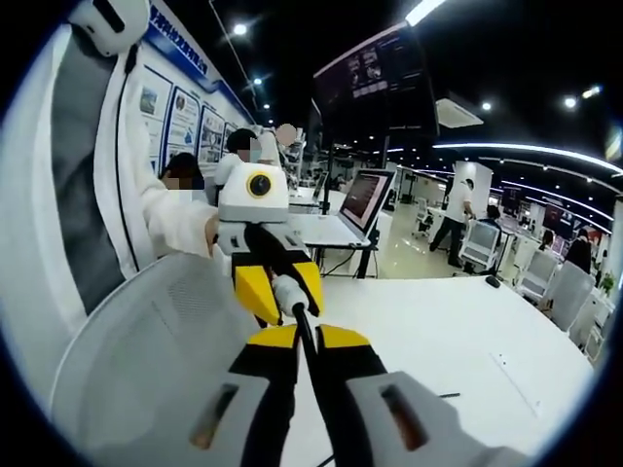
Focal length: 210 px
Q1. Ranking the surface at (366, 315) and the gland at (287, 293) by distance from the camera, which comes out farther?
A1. surface at (366, 315)

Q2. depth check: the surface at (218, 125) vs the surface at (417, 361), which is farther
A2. surface at (218, 125)

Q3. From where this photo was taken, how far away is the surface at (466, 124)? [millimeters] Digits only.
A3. 2318

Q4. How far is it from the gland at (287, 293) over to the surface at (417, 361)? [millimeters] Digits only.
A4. 411

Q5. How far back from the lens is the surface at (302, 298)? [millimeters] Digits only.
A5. 130

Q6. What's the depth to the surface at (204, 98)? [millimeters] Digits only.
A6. 1841

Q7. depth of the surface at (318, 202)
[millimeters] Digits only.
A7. 1482

